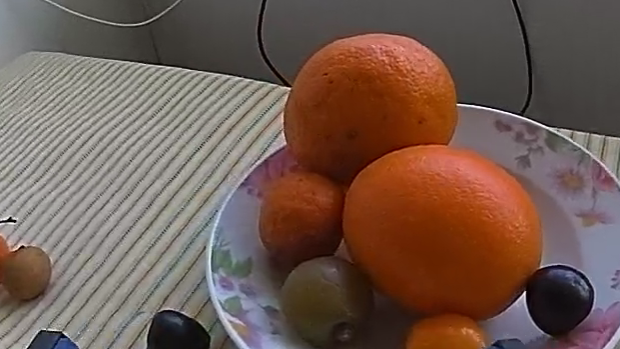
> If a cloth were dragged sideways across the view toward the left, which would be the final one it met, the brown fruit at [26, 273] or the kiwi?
the brown fruit
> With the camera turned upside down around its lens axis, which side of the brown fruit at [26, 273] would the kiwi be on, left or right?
left
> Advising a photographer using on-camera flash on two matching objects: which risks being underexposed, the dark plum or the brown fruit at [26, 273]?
the brown fruit
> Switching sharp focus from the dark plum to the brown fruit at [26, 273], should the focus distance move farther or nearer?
farther
